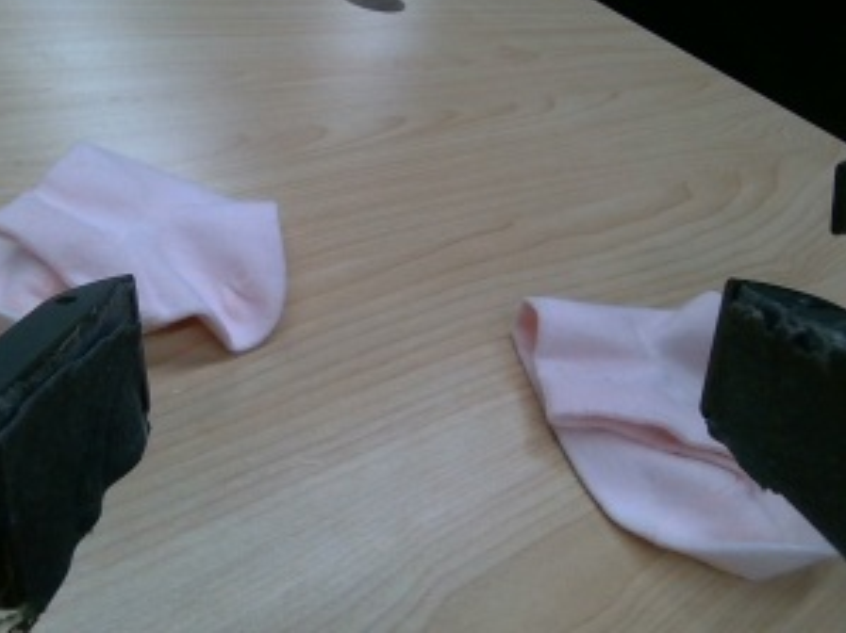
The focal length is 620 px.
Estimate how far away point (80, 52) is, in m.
0.32
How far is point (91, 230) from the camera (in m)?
0.20
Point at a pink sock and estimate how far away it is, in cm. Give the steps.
Pixel: (615, 360)
Endpoints: (609, 307), (730, 571)
Apparent span = √((730 − 609)² + (571 − 307)²) = 290 px
True span ≈ 9.4 cm
Depth = focal length × true span / apparent span = 620 × 9.4 / 290 = 20.1 cm
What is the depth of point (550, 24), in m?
0.51
